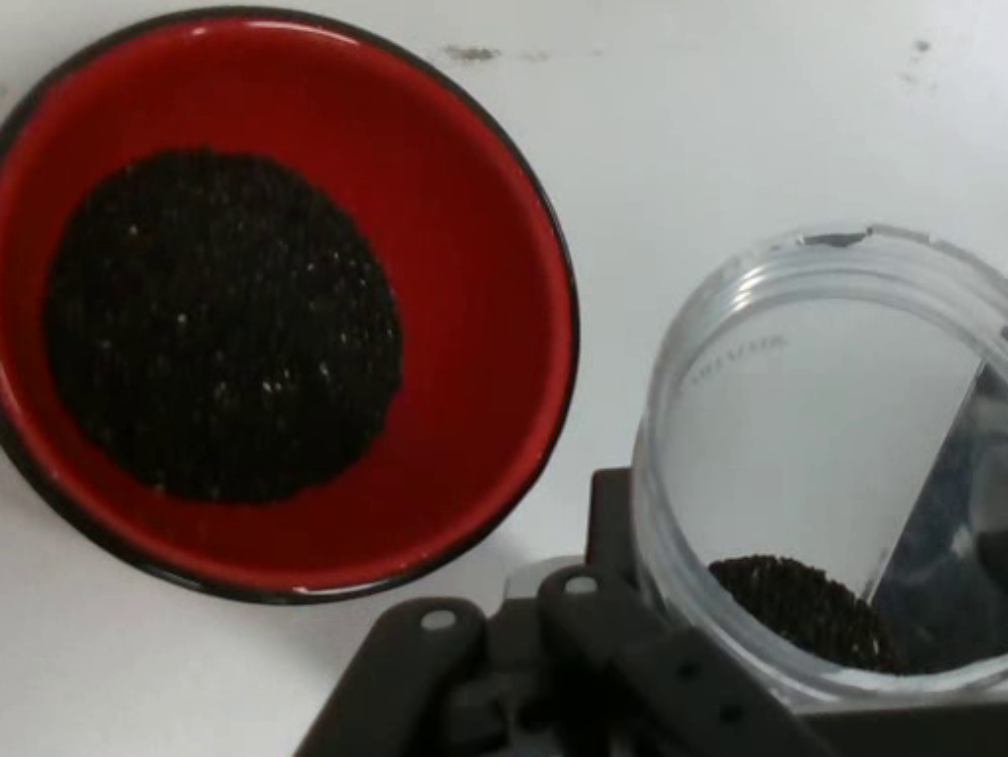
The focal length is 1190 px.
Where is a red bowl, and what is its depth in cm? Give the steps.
Location: (305, 91)
Edges: (284, 12), (284, 601)
Size in the image = 601 - 12 = 589 px
Real size: about 15.2 cm
Depth = focal length * real size / size in the image = 1190 * 15.2 / 589 = 30.7 cm
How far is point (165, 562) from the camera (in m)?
0.273
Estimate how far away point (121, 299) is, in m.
0.312
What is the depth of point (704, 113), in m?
0.457
